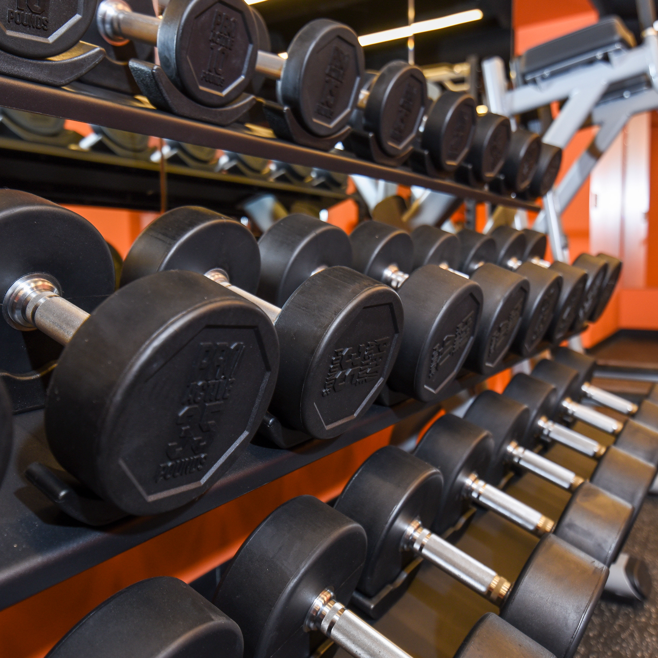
Input: Say the depth of the silver metal tube at (x=456, y=563). Roughly is fine. Say it as you would aloud.
Output: Twenty-five inches.
Input: How far does the camera sit from the round dumbbell head at (x=389, y=509)? Roughly is fine. Say it as you would aloud.
Output: Twenty-five inches.
Input: Depth estimate for pixel (x=178, y=33), please. Roughly is fine. Say it as you would aloud.
Output: Twenty-one inches.
Input: Between the round dumbbell head at (x=389, y=509) and the silver metal tube at (x=456, y=563), what's the distance? Roughly is fine. Say it as you would aloud.
Output: Four inches.
Input: What's the z-distance of pixel (x=17, y=313) from the camera? Roughly is fine. Say it as you would aloud.
Output: Twenty inches.
